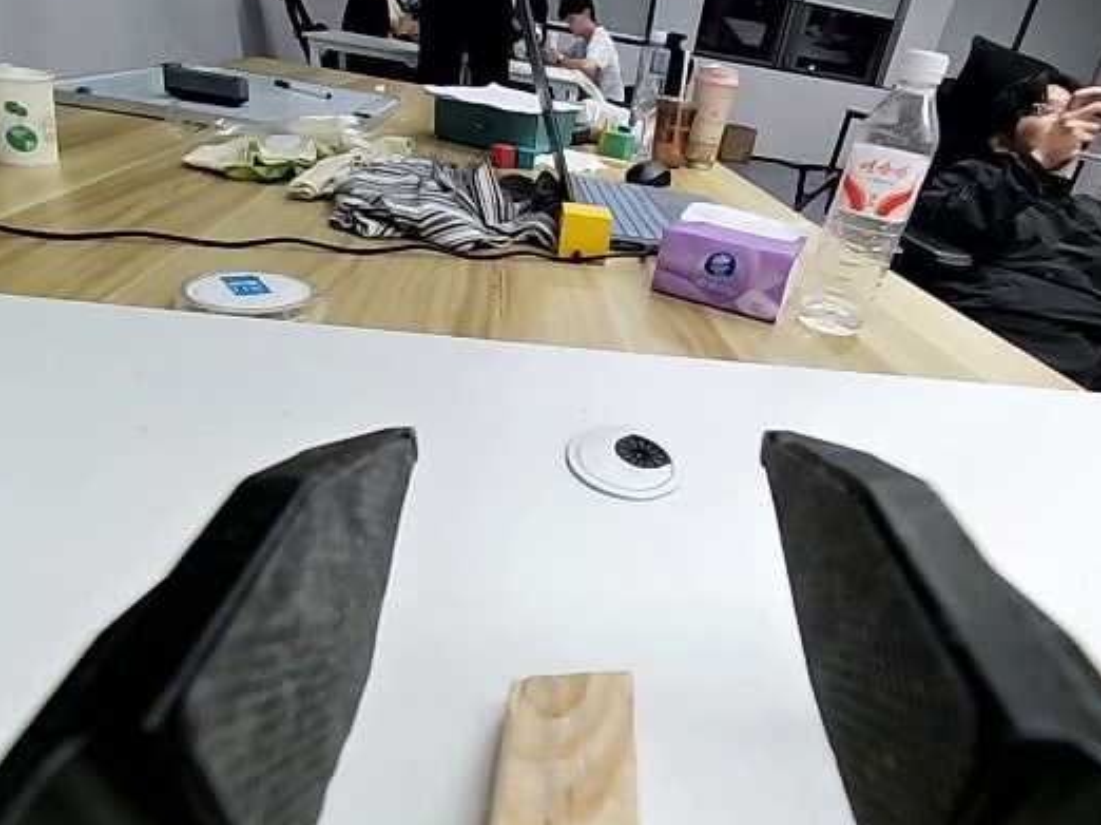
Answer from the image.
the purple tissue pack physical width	11.4 cm
